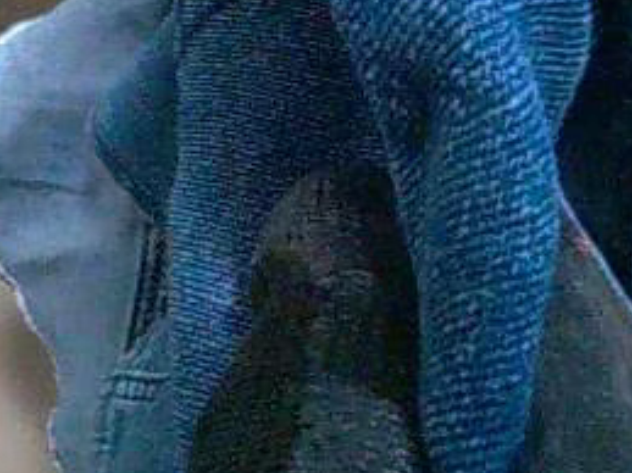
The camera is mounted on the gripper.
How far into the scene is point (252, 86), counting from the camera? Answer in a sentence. The camera is separated from point (252, 86) by 10.4 centimetres.
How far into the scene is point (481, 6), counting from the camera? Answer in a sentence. The camera is separated from point (481, 6) by 6.1 centimetres.
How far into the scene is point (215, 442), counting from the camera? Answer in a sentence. The camera is separated from point (215, 442) by 6.6 centimetres.
